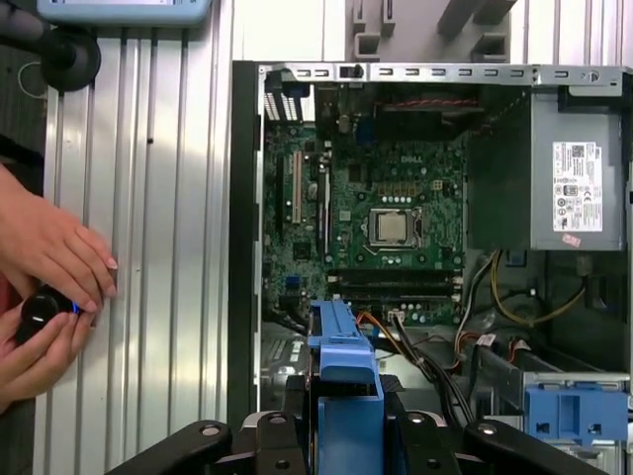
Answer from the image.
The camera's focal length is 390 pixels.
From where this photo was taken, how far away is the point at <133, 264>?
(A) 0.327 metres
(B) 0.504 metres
B

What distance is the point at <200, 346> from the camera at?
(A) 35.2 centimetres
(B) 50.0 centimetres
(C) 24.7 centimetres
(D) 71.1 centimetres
B

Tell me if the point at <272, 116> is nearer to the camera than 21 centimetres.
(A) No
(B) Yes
A

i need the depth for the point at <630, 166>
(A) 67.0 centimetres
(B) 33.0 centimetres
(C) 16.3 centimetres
B

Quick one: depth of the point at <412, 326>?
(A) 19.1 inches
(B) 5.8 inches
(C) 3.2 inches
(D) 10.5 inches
A

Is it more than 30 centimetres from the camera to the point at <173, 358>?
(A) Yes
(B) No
A

